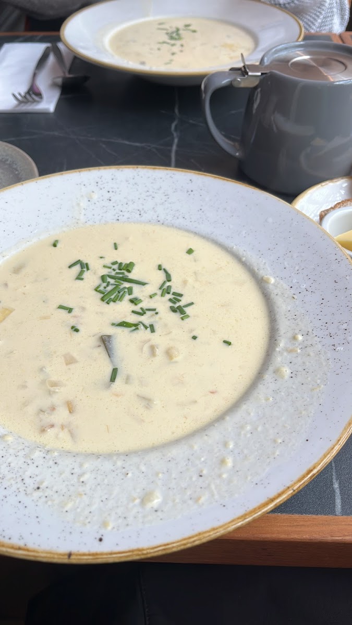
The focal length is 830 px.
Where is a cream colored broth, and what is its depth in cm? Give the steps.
Pixel: (180, 43)
Edge pixels: (108, 43), (253, 43)
Apparent span = 253 - 108 = 145 px
Physical span ≈ 18.4 cm
Depth = focal length × physical span / apparent span = 830 × 18.4 / 145 = 105.3 cm
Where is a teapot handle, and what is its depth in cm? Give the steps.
Pixel: (206, 102)
Edge pixels: (222, 148), (225, 72)
Apparent span = √((225 - 222)² + (148 - 72)²) = 76 px
Physical span ≈ 7.4 cm
Depth = focal length × physical span / apparent span = 830 × 7.4 / 76 = 80.8 cm
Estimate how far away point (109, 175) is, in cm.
76.8
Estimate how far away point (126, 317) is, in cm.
67.6
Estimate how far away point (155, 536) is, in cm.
55.5
